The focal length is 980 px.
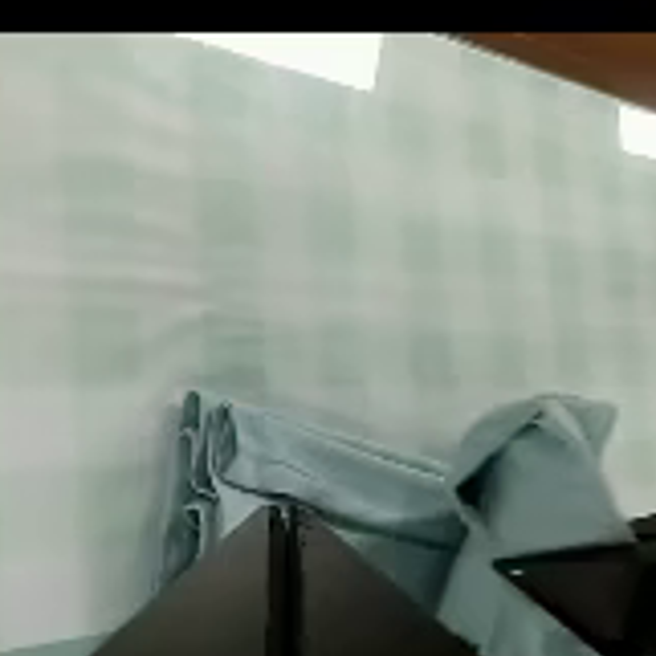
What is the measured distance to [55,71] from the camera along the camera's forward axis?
0.477 meters

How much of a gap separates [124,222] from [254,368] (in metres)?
0.103

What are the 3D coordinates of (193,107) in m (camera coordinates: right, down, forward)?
(-0.072, -0.117, 0.529)

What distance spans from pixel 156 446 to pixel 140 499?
1.08 inches

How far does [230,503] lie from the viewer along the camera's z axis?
48.5 cm

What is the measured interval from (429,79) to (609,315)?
234mm

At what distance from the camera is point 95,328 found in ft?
1.519

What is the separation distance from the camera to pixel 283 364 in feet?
1.755

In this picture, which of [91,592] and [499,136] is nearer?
[91,592]

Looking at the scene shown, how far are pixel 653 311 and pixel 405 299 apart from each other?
0.954 ft

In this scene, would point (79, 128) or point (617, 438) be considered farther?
point (617, 438)

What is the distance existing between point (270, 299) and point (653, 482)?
385 mm

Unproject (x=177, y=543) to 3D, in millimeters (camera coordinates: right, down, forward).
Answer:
(-73, 104, 466)

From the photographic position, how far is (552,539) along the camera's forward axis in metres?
0.448

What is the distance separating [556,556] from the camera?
1.447ft

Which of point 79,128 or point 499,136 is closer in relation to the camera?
point 79,128

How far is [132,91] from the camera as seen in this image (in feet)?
1.655

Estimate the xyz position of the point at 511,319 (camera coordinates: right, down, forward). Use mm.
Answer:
(126, -5, 678)

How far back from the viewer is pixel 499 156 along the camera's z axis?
0.704 meters

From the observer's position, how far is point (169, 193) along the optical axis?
50.7 centimetres

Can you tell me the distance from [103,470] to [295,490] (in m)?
0.113
